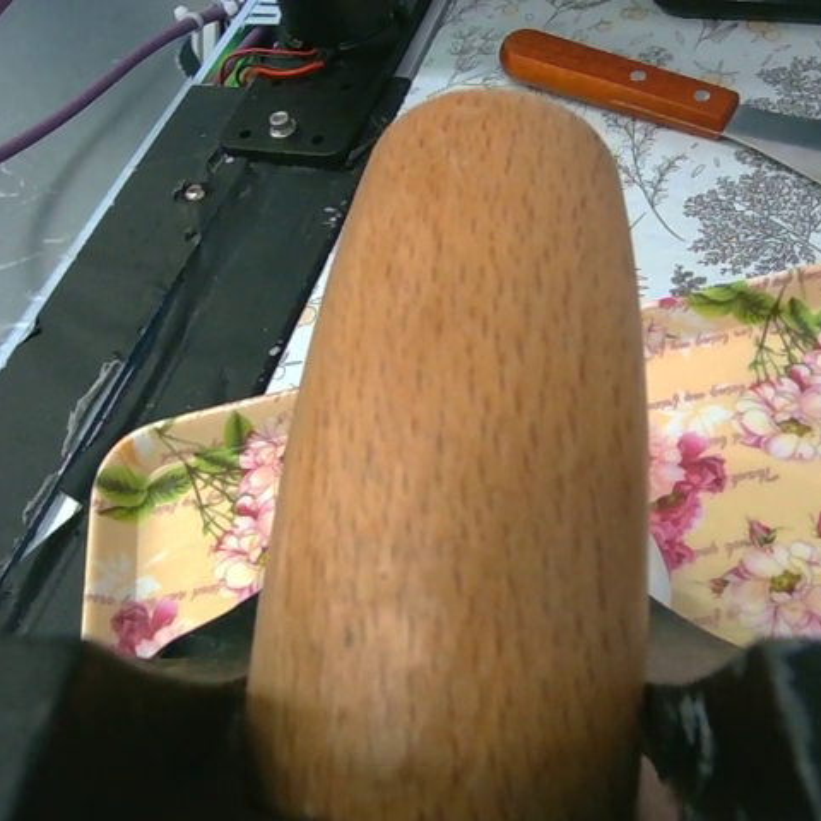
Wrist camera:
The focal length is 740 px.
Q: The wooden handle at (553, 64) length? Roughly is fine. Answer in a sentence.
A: The estimated length of the wooden handle at (553, 64) is 11 centimeters.
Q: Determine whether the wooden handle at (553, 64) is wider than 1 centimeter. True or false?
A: True.
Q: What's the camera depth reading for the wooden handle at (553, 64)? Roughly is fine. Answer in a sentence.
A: The wooden handle at (553, 64) is at a depth of 35 centimeters.
